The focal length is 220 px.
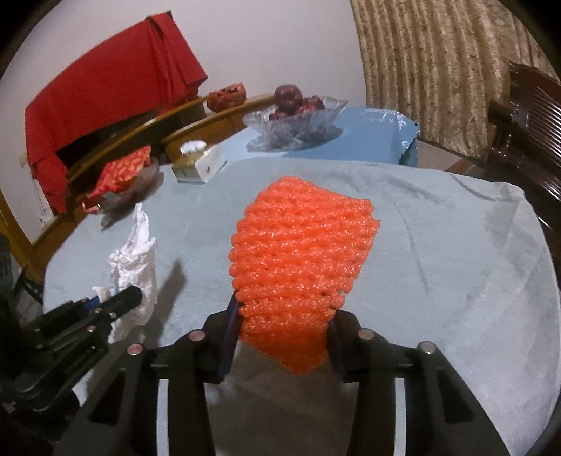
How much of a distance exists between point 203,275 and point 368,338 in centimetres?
20.6

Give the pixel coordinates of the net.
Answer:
(298, 266)

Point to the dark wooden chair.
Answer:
(526,115)

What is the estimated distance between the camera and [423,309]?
0.144m

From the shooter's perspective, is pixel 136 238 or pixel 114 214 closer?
pixel 136 238

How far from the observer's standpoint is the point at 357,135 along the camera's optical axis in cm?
46.6

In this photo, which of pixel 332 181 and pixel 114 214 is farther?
pixel 114 214

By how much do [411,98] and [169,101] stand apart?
6.379ft

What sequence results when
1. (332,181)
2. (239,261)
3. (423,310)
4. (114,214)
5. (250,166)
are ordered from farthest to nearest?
(114,214) → (250,166) → (332,181) → (423,310) → (239,261)

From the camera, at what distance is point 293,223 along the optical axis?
0.105 meters

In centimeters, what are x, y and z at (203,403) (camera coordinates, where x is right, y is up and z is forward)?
(-2.2, -4.7, 4.6)

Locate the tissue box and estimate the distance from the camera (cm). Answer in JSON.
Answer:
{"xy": [200, 164], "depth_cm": 41.6}

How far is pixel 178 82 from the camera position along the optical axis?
79.6 cm

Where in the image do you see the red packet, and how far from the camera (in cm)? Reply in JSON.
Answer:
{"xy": [121, 173], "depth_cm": 44.9}

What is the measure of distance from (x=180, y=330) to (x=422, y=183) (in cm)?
33.9

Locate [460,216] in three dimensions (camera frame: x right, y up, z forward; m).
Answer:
(0.217, 0.027, 0.192)

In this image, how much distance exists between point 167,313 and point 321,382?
17.4 cm

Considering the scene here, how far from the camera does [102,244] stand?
0.382 m

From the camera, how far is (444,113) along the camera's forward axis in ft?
3.936

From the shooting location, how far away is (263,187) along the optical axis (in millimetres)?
347

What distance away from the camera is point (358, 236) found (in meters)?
0.097
